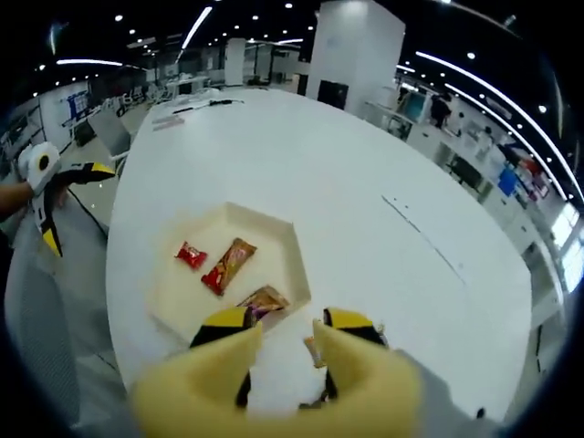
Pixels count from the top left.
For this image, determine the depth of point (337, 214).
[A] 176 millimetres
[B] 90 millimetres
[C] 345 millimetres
[C] 345 millimetres
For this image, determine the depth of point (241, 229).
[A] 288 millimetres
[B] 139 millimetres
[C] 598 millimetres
[A] 288 millimetres
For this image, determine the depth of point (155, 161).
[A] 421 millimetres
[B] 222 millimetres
[A] 421 millimetres
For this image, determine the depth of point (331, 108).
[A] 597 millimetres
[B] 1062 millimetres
[B] 1062 millimetres
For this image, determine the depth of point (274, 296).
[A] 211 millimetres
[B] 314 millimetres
[A] 211 millimetres
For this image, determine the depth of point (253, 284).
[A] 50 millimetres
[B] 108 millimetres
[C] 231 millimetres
[C] 231 millimetres
